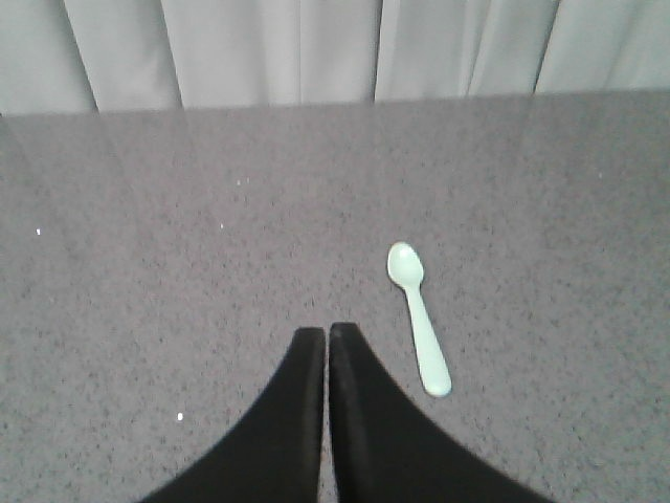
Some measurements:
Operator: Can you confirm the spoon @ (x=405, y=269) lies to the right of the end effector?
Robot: yes
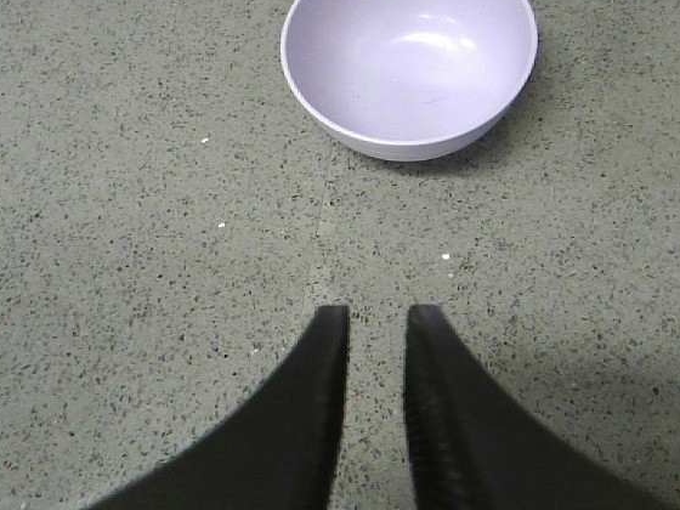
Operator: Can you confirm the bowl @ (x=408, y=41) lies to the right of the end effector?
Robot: yes
